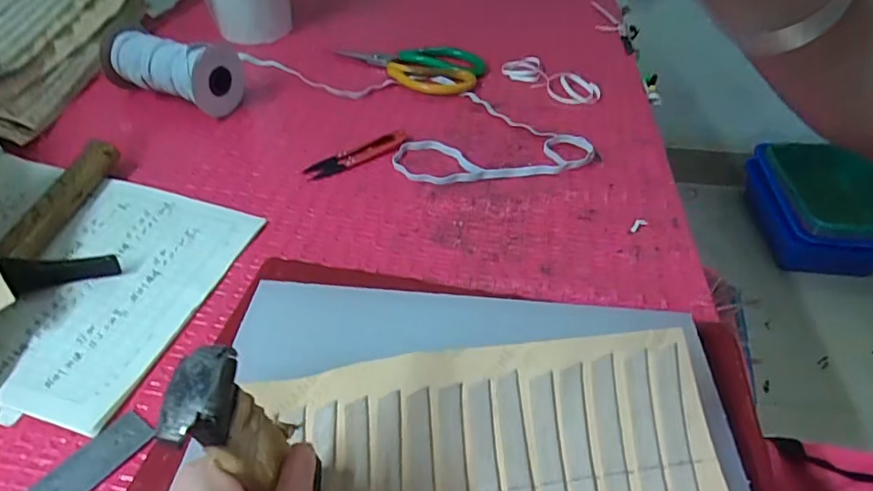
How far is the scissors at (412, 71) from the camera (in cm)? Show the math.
Opposite edges: (339, 54), (478, 55)
Real span across the view: about 15.0 cm
Apparent span = sqrt((478 - 339)^2 + (55 - 54)^2) = 139 px
Focal length: about 540 px
Depth = focal length * real span / apparent span = 540 * 15.0 / 139 = 58.3 cm
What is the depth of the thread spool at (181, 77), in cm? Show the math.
Opposite edges: (102, 43), (244, 89)
Real span across the view: about 15.2 cm
Apparent span = sqrt((244 - 102)^2 + (89 - 43)^2) = 149 px
Depth = focal length * real span / apparent span = 540 * 15.2 / 149 = 55.1 cm
